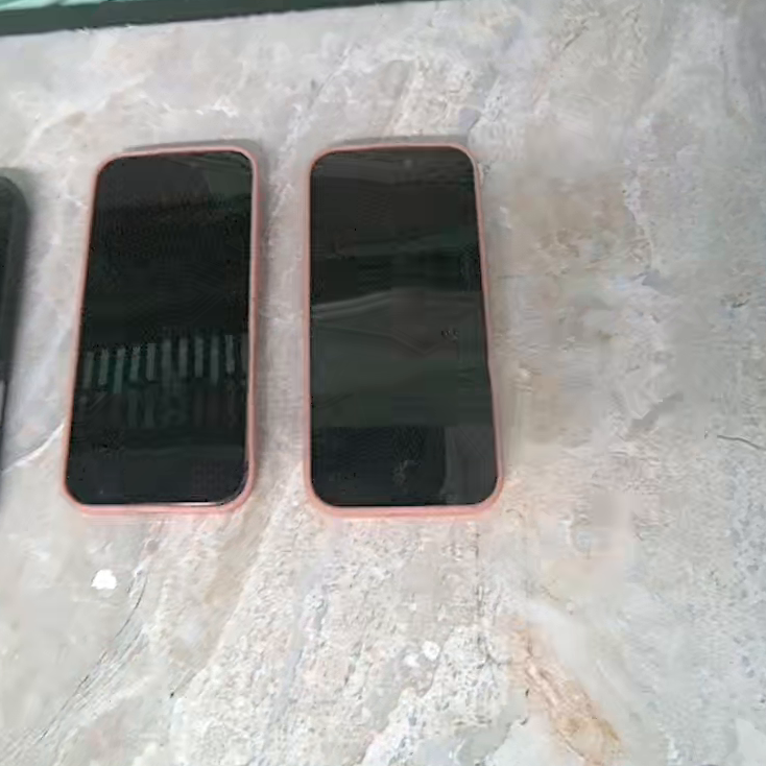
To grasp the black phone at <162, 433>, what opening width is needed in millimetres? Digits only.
71
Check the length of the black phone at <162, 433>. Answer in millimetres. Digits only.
147
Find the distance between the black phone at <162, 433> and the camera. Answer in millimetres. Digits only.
271
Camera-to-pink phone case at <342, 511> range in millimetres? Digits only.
265
